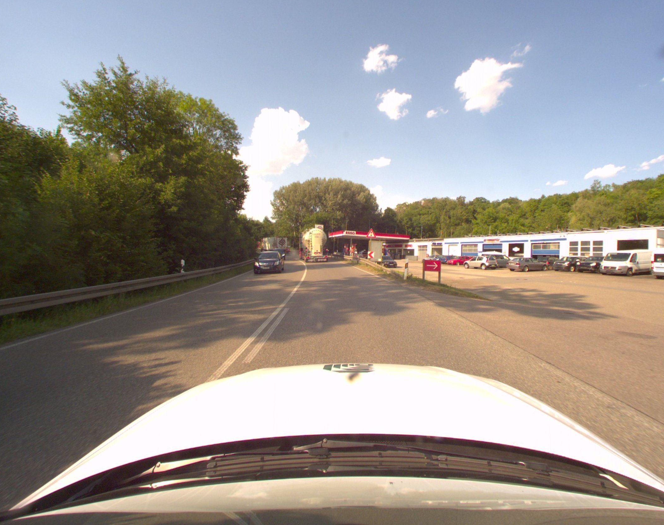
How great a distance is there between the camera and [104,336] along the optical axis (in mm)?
5915

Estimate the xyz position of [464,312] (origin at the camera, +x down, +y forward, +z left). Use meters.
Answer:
(1.17, 7.26, -3.18)

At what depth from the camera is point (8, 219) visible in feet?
25.6

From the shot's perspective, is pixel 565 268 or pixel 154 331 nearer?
pixel 154 331

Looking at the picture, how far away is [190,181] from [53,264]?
43.2 ft

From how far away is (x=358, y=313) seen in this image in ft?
24.0

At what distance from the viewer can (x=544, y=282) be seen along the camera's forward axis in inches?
793

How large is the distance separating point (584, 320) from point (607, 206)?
282ft

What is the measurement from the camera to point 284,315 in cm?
721

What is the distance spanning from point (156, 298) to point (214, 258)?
1124cm

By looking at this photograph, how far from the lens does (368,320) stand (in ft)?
21.5

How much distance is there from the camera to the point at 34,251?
7662 millimetres

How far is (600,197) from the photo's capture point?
70563mm

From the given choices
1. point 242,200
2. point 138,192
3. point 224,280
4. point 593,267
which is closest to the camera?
point 138,192

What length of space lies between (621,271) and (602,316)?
23.2 metres

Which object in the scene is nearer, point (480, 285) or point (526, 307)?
point (526, 307)

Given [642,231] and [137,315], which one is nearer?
[137,315]

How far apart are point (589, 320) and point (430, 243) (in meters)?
52.8

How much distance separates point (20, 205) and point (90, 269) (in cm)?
314

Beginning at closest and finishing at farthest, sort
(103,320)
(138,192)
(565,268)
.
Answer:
(103,320)
(138,192)
(565,268)

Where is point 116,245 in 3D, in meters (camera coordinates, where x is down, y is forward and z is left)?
(-0.57, 10.80, 7.38)

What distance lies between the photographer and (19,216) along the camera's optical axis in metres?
7.30

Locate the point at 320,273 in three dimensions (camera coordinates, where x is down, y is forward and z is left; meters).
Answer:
(0.66, 19.55, 0.67)
